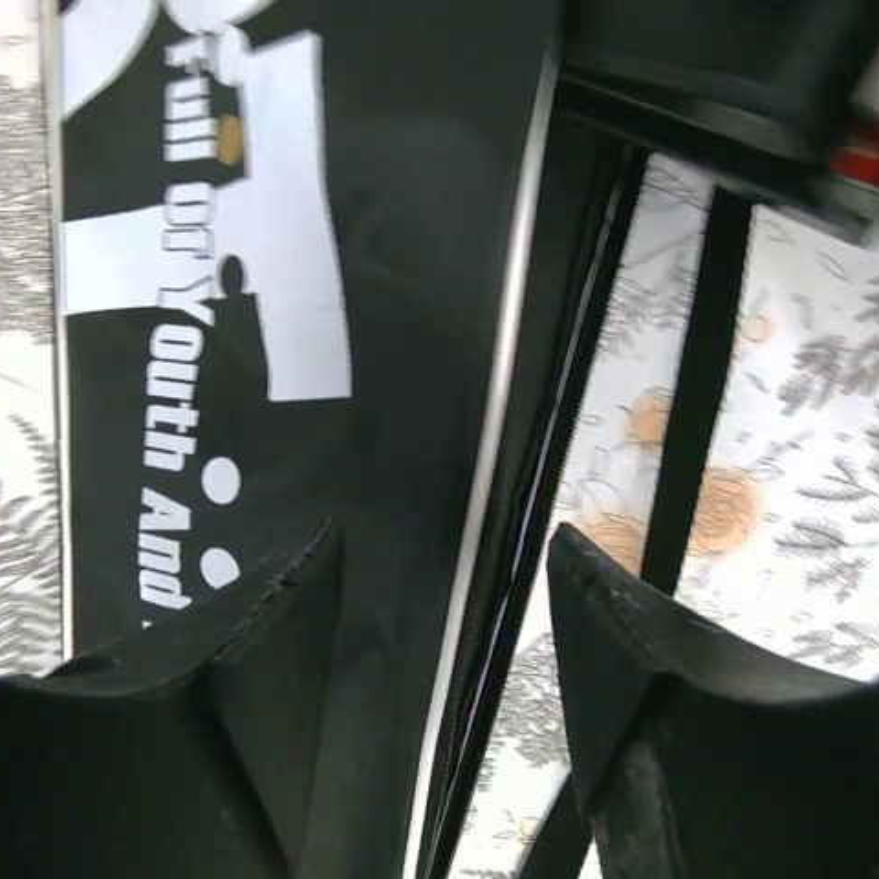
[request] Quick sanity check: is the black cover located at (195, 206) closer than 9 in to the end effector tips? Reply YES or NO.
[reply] YES
